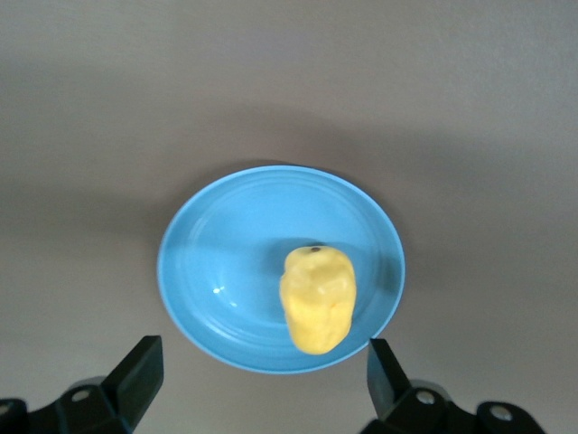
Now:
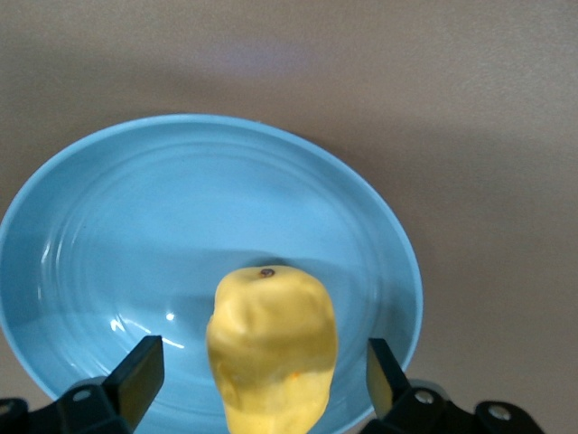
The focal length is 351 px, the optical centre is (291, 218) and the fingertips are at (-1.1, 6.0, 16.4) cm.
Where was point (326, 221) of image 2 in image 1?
[346, 219]
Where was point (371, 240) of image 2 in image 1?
[374, 230]
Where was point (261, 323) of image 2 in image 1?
[316, 275]
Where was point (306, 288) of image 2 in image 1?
[338, 258]
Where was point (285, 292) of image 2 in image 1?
[327, 259]
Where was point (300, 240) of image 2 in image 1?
[331, 230]
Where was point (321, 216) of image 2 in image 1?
[344, 216]
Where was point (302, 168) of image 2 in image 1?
[333, 189]
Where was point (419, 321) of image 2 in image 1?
[403, 276]
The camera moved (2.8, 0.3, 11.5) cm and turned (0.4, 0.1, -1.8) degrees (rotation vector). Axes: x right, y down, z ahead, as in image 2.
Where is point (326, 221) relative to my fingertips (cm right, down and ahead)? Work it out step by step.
In image 1: (346, 219)
Lens distortion: small, but the parallax is too slight for a reliable depth
Depth ≈ 16.1 cm
Right of the camera = (x - centre x) · depth / focal length = (326 - 291) · 16.1 / 351 = 1.6 cm
Down from the camera = (y - centre y) · depth / focal length = (221 - 218) · 16.1 / 351 = 0.1 cm
From the fingertips = (right, down, depth) - fingertips = (1.6, 0.1, 16.1) - (-1.1, 6.0, 16.4) = (2.7, -5.9, -0.3) cm
If I closed now, would that point be between the fingertips? no
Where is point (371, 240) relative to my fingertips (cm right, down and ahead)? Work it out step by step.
In image 1: (374, 230)
Lens distortion: small
Without the rotation = (374, 230) rotated by (-0.4, -0.1, 1.8) degrees = (373, 235)
Disparity in y = 235 - 240 = -5 px, too small to triangulate
Depth ≈ 16.3 cm
Right of the camera = (x - centre x) · depth / focal length = (371 - 291) · 16.3 / 351 = 3.7 cm
Down from the camera = (y - centre y) · depth / focal length = (240 - 218) · 16.3 / 351 = 1.0 cm
From the fingertips = (right, down, depth) - fingertips = (3.7, 1.0, 16.3) - (-1.1, 6.0, 16.4) = (4.8, -5.0, -0.1) cm
If I closed now, would that point be between the fingertips? no
